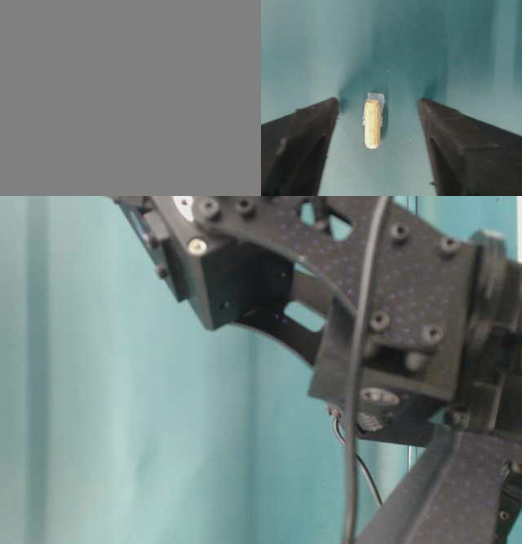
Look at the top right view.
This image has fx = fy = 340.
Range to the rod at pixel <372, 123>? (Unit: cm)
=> 17.4 cm.
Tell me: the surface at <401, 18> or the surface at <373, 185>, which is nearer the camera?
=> The surface at <401, 18>.
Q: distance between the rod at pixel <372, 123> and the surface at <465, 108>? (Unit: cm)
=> 4.8 cm.
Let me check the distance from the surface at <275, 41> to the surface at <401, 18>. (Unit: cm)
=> 6.4 cm.
